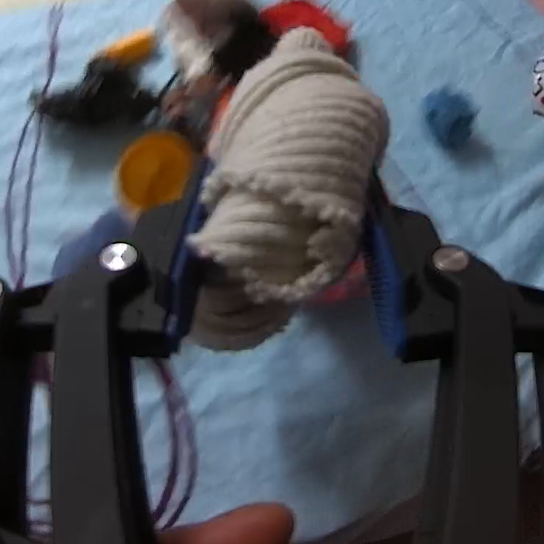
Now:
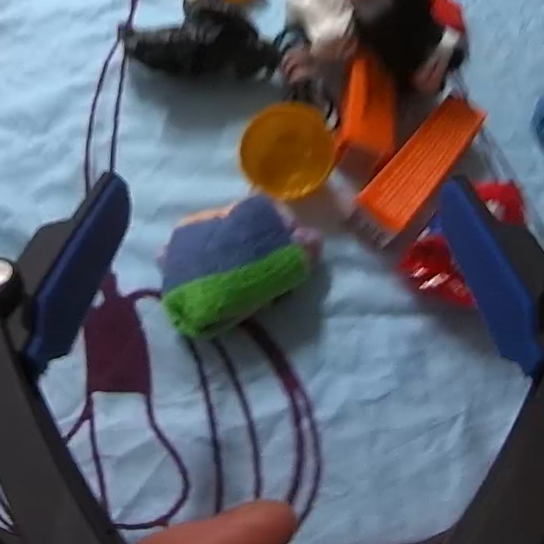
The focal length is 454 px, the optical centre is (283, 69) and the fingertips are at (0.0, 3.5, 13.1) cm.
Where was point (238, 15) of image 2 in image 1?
[125, 69]
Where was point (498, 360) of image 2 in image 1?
[381, 354]
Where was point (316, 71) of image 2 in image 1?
[192, 106]
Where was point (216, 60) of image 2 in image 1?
[108, 110]
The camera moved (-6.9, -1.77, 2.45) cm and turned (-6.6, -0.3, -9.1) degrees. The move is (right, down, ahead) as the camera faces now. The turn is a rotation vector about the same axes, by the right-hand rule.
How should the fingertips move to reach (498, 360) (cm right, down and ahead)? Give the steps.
In image 1: (381, 354)
Lens distortion: too large to triangulate
Depth by eye ≈ 14.9 cm
Right of the camera ≈ 9.2 cm
Down from the camera ≈ 12.5 cm
Offset = (right, down, depth) - fingertips = (9.2, 12.5, 14.9) - (0.0, 3.5, 13.1) = (9.2, 9.0, 1.8) cm
Would the fingertips close on that exact spot? no
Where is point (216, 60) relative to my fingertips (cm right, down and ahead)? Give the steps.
In image 1: (108, 110)
Lens distortion: too large to triangulate
Depth by eye ≈ 22.3 cm
Right of the camera = (x - centre x) * depth / focal length = (216 - 283) * 22.3 / 454 = -3.3 cm
Down from the camera = (y - centre y) * depth / focal length = (60 - 69) * 22.3 / 454 = -0.4 cm
Offset = (right, down, depth) - fingertips = (-3.3, -0.4, 22.3) - (0.0, 3.5, 13.1) = (-3.3, -3.9, 9.2) cm
Would the fingertips close on that exact spot? no
